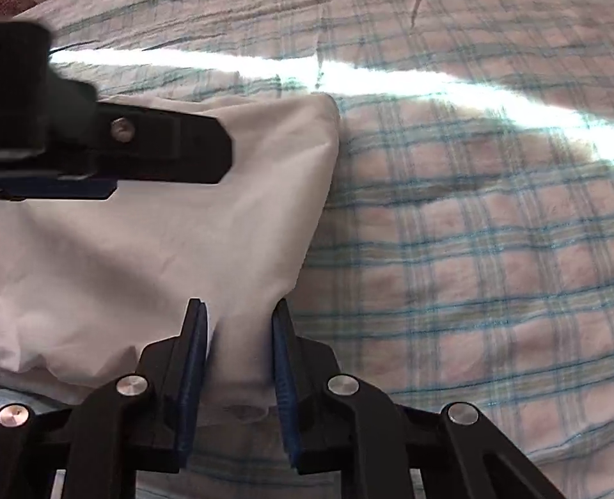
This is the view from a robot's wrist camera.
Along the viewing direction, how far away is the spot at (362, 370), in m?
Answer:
The camera is 0.158 m from the spot at (362, 370).
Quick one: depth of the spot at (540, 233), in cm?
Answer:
Close to 16.9 cm.
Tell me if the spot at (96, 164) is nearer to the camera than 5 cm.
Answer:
no
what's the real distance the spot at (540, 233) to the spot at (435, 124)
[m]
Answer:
Around 0.085 m, point to point.
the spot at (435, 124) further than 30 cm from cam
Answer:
no
